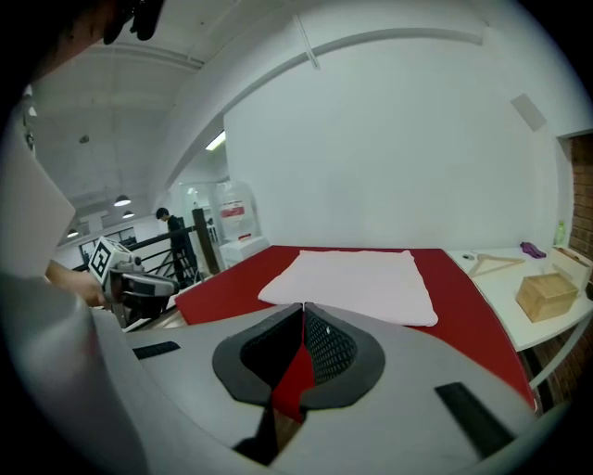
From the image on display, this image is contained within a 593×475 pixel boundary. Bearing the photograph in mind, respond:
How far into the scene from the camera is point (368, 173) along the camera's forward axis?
688 mm

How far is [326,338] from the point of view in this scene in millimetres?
75

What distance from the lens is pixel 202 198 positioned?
12.191 feet

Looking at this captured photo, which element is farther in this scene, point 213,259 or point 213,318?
point 213,259

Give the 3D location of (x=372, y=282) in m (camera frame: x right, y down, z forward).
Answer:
(0.246, 0.165, 0.454)

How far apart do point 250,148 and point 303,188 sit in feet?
2.010

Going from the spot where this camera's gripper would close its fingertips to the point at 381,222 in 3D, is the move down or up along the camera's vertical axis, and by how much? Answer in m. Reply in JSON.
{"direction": "up", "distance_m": 0.129}

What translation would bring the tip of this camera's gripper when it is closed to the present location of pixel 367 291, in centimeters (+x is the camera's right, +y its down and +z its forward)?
(21.7, 12.8, 30.7)

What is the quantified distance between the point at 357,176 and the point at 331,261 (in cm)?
48.5

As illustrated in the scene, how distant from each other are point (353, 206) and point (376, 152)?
0.324 meters

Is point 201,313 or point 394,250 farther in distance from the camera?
point 394,250

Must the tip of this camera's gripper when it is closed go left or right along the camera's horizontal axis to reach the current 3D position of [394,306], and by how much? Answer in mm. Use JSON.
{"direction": "right", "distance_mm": 261}

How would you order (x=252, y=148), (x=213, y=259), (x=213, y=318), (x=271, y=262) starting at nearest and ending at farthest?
(x=213, y=318), (x=271, y=262), (x=252, y=148), (x=213, y=259)

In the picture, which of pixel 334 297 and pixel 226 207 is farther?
pixel 226 207

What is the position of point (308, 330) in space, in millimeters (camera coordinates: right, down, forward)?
(4, 71, 94)

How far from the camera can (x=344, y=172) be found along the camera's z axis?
0.748 metres

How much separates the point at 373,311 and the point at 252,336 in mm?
380

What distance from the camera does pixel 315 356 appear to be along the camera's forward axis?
0.081 meters

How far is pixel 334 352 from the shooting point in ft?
0.219

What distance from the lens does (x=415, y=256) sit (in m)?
0.576

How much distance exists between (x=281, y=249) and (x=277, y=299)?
59.1cm

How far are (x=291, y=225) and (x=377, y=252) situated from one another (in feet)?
1.989

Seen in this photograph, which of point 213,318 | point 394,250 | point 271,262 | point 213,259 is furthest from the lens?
point 213,259

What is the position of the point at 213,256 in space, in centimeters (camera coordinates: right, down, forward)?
(-155.0, 36.1, 220.3)

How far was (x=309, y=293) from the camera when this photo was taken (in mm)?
468

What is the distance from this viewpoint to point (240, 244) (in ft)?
3.235

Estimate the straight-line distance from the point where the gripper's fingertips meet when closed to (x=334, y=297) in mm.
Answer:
361
